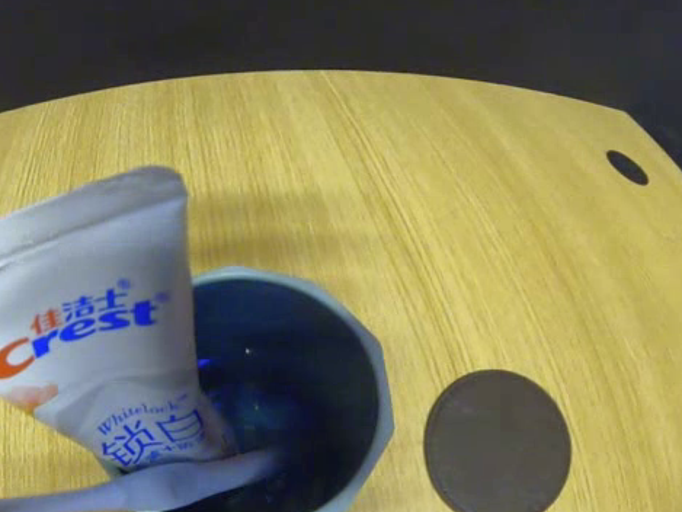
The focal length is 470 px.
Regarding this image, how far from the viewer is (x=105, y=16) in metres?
0.324

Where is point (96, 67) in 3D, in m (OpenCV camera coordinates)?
(-0.214, -0.221, 0.372)

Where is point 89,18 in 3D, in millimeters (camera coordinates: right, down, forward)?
(-195, -255, 318)

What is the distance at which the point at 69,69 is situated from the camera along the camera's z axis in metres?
0.359

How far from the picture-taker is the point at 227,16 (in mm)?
371

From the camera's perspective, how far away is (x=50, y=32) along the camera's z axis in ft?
1.027

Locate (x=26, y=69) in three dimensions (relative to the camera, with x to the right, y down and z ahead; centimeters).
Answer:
(-27.2, -22.4, 33.6)

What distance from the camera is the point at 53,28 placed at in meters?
0.311

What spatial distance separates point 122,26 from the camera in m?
0.341

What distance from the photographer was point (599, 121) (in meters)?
0.516

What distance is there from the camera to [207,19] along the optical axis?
367 millimetres

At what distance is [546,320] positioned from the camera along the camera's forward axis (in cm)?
29.1
